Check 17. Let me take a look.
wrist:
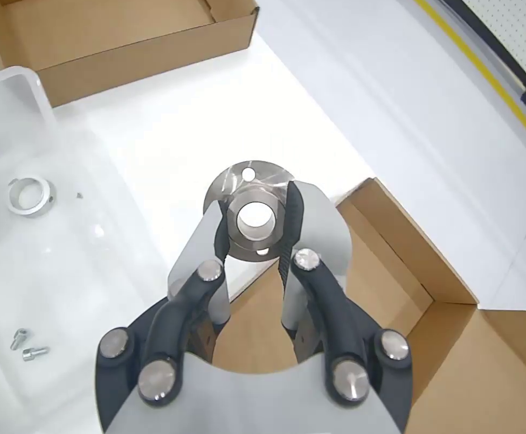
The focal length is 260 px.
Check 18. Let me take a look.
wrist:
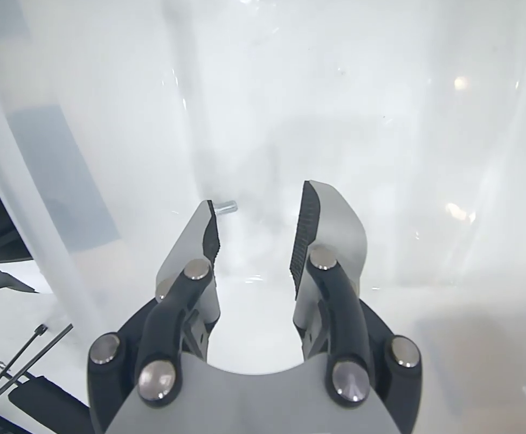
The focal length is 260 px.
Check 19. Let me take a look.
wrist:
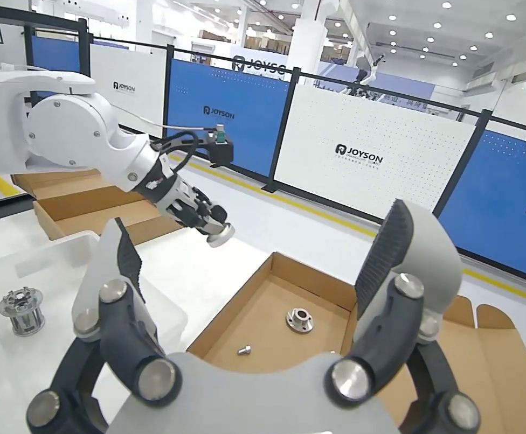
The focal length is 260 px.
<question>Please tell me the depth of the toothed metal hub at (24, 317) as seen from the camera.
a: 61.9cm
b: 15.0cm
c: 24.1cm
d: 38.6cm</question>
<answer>d</answer>
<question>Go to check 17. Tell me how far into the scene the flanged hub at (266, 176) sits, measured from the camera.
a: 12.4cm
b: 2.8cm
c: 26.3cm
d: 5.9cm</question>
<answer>a</answer>
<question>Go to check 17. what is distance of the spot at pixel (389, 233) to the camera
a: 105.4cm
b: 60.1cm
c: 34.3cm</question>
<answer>c</answer>
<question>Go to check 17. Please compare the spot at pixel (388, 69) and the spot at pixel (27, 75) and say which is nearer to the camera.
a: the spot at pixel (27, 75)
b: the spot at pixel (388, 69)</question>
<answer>a</answer>
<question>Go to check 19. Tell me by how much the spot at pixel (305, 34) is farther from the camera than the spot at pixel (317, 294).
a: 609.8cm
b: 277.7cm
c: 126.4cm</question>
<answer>b</answer>
